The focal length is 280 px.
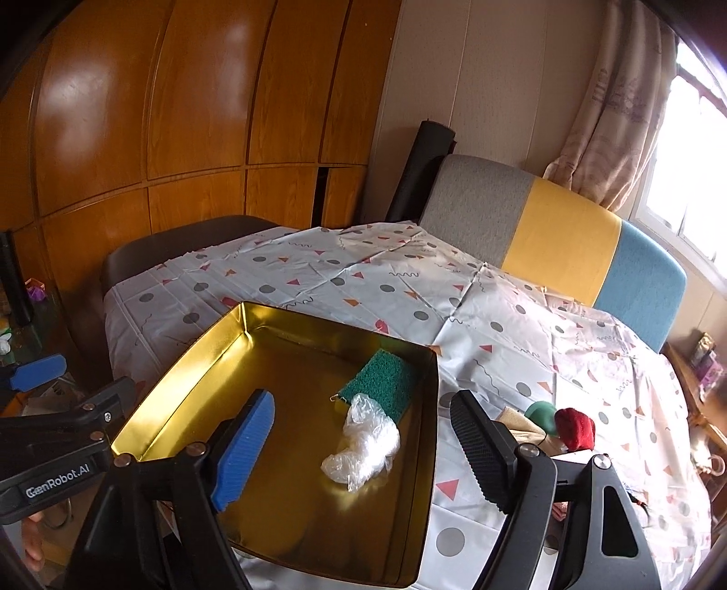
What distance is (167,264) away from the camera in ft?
1.709

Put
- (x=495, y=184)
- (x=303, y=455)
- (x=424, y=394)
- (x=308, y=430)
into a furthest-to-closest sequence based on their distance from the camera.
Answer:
(x=495, y=184)
(x=424, y=394)
(x=308, y=430)
(x=303, y=455)

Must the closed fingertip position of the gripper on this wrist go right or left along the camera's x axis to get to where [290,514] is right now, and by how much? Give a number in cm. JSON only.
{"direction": "left", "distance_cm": 6.5}

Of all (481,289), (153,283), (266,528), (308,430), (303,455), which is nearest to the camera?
(266,528)

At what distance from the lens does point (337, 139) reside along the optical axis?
1.133 metres

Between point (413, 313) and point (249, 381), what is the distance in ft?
1.015

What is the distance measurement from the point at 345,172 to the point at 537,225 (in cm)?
93.5

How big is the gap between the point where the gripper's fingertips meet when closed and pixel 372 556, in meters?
0.176

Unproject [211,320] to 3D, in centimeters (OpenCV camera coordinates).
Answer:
(-23.9, 0.5, 40.0)

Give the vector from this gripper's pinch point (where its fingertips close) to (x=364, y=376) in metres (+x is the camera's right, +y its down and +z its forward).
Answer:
(0.002, 0.031, 0.184)

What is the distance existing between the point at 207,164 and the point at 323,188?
594mm

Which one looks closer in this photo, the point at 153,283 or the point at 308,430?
the point at 308,430

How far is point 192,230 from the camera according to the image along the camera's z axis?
715mm

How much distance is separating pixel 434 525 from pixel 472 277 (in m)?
0.567

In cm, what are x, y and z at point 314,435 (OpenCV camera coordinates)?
(-5.0, 12.5, 27.5)

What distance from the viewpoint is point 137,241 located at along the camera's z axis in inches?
24.20

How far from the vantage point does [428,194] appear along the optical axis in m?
1.099

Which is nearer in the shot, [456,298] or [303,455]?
[303,455]

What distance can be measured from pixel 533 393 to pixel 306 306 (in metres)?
0.406

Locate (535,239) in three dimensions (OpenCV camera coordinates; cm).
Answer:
(61.2, -27.1, 81.8)

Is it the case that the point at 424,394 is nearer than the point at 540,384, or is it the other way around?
the point at 424,394

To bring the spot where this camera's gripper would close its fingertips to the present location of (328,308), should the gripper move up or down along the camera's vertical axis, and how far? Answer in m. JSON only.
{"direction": "up", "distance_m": 0.051}

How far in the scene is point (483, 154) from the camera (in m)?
1.027

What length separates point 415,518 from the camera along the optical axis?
192 mm

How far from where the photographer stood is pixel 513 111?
849mm

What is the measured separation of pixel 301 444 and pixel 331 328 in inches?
6.14

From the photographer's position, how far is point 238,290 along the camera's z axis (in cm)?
47.6
